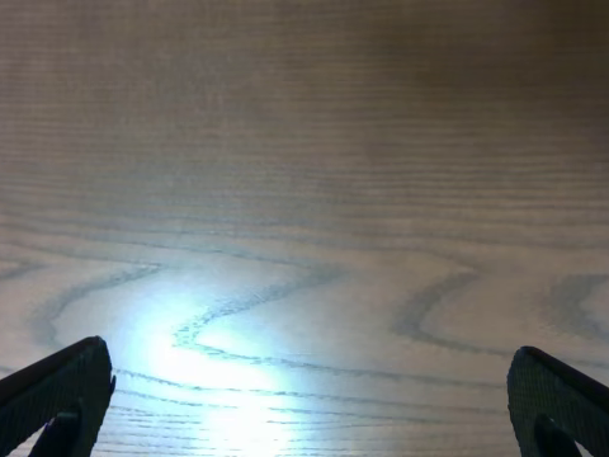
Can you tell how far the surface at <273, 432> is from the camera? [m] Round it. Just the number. 0.27
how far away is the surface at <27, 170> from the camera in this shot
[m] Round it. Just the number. 0.26
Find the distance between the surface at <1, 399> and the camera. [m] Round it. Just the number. 0.06
